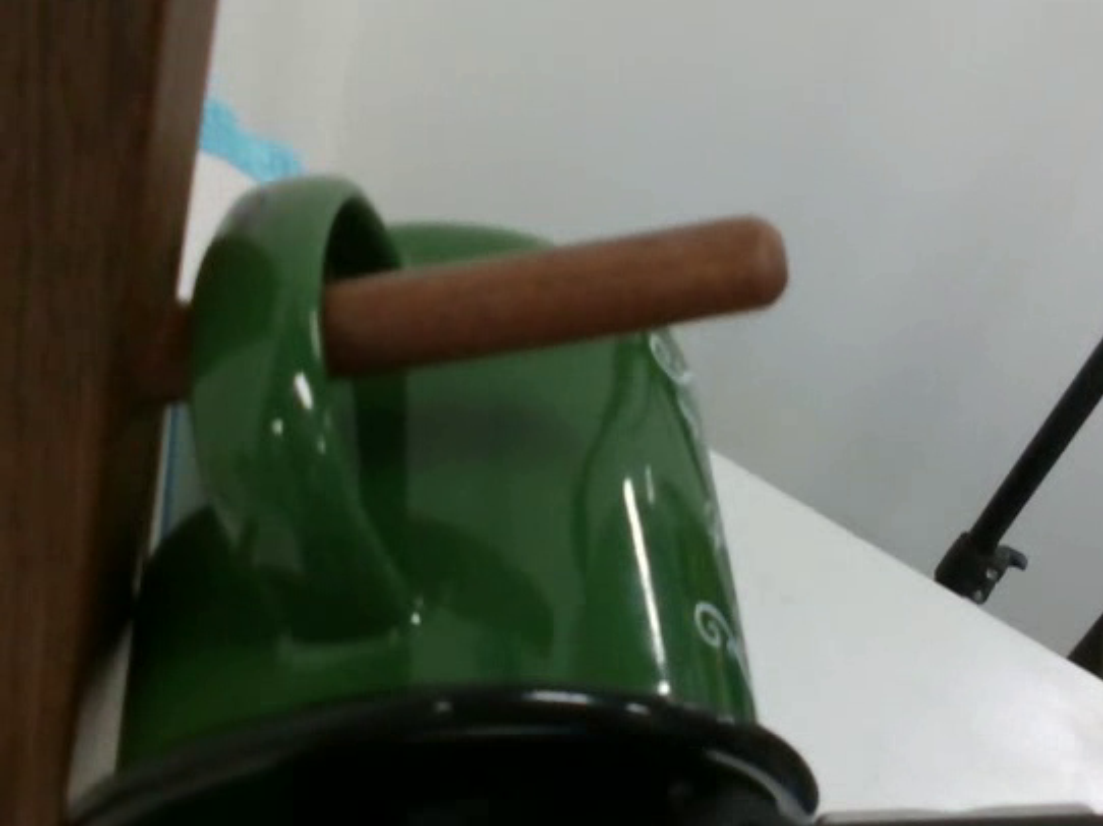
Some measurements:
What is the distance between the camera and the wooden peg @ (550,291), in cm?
That's 11.9 centimeters.

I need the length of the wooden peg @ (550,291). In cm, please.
About 4.5 centimeters.

